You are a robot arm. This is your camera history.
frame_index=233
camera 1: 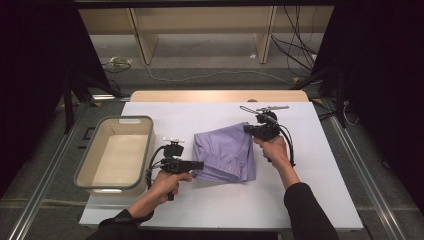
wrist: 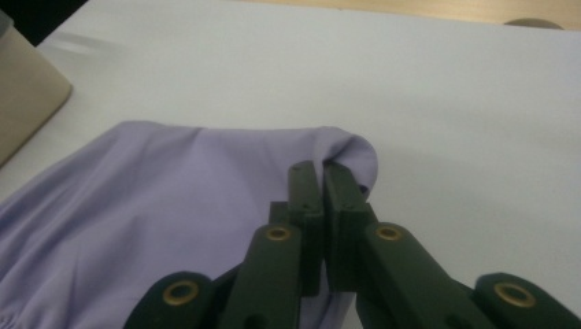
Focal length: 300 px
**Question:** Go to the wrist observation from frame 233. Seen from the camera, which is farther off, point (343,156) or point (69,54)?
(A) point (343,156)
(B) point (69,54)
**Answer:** (B) point (69,54)

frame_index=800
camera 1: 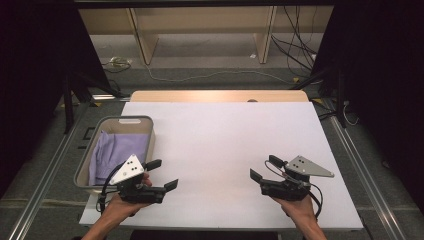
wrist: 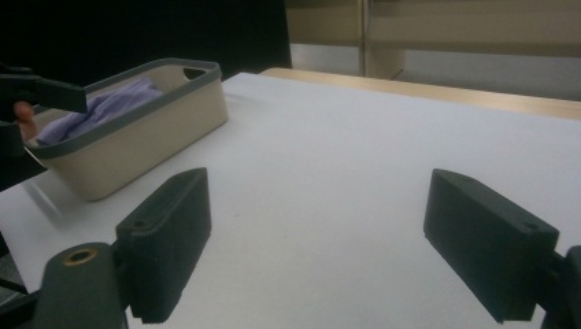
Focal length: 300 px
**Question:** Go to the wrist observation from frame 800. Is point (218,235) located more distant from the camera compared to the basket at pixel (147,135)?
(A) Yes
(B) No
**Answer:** (B) No

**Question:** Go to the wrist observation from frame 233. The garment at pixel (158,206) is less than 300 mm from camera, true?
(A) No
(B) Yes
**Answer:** (B) Yes

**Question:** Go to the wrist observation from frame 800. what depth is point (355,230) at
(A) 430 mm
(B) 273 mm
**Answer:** (B) 273 mm

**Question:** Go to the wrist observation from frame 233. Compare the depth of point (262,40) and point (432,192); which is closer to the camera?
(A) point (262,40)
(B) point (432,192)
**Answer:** (B) point (432,192)

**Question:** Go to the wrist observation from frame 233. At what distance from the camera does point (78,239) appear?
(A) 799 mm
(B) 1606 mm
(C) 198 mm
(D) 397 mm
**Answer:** (C) 198 mm

